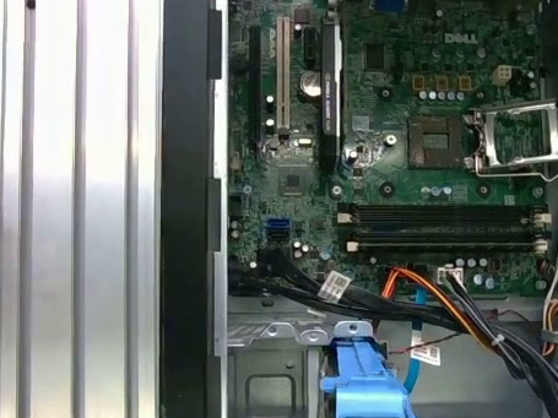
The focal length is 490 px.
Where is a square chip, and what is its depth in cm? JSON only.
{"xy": [435, 135], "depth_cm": 37.5}
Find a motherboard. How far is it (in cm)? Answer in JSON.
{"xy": [356, 79], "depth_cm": 37.6}
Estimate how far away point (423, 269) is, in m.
0.36
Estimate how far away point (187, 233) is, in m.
0.20
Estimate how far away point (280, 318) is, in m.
0.37
